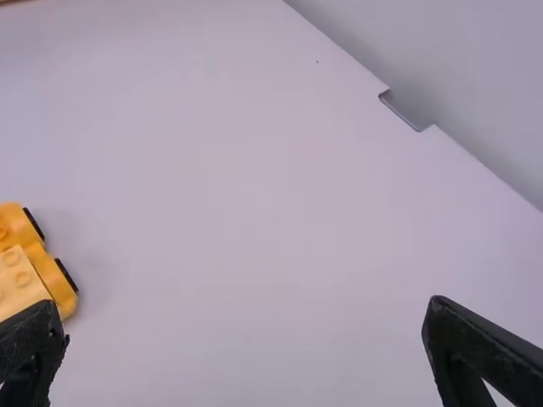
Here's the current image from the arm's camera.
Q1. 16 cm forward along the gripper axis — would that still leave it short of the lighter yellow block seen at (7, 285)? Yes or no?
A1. No

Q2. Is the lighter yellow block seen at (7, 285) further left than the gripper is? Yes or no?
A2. Yes

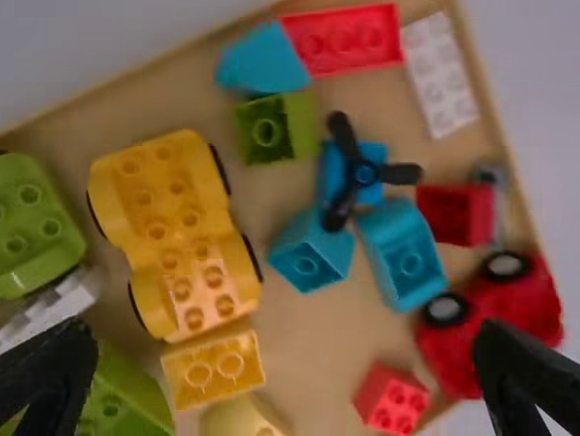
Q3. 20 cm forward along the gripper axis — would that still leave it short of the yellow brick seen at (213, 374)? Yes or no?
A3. No

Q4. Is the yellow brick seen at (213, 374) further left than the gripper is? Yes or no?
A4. Yes

